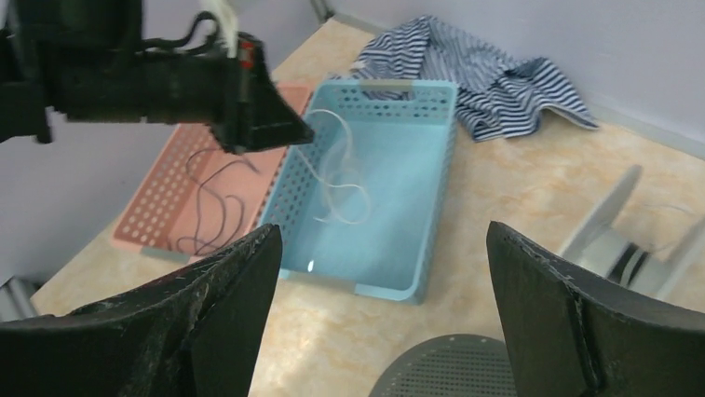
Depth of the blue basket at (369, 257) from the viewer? 52.3 centimeters
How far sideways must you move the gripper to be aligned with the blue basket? Left: 2.9 centimeters
